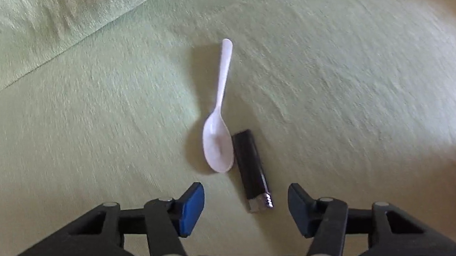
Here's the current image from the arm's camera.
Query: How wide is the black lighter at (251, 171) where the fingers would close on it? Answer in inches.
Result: 0.8 in
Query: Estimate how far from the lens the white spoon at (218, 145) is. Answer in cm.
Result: 24.6 cm
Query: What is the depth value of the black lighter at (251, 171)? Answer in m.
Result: 0.234 m
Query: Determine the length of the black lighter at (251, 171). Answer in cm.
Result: 7.7 cm
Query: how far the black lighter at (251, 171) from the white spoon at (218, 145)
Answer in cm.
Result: 4.1 cm
